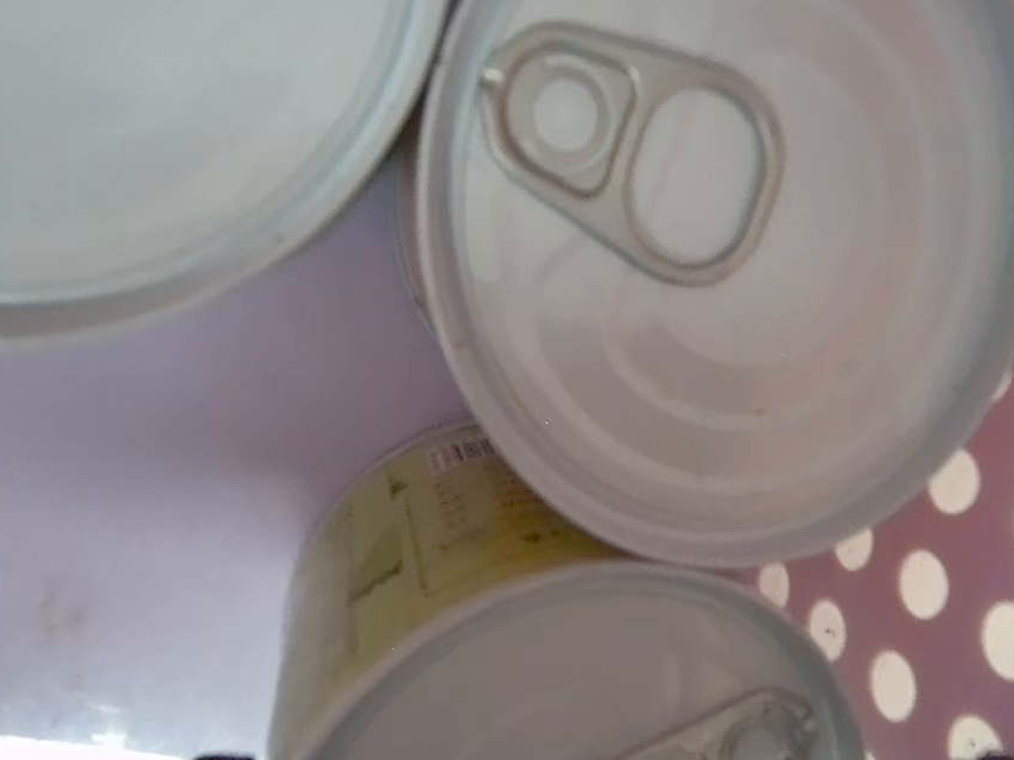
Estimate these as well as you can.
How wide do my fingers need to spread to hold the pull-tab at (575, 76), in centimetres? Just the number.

2.0

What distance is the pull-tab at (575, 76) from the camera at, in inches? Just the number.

3.1

